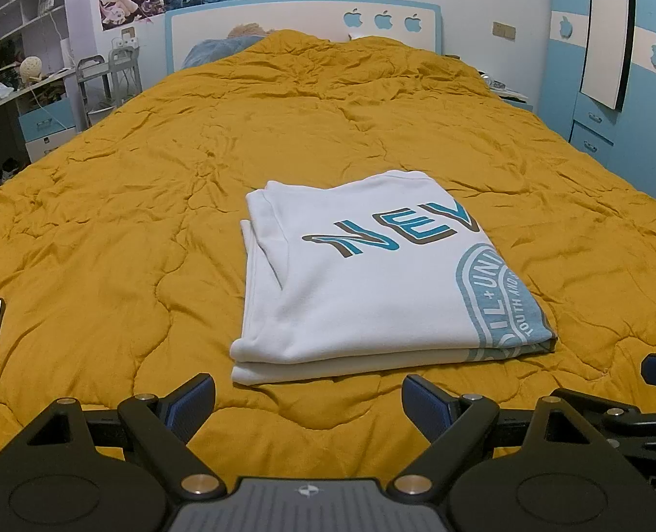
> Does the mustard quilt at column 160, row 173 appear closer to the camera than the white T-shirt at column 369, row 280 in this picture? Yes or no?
No
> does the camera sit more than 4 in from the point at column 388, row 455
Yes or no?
Yes
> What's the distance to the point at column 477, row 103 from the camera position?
Approximately 1.079 m
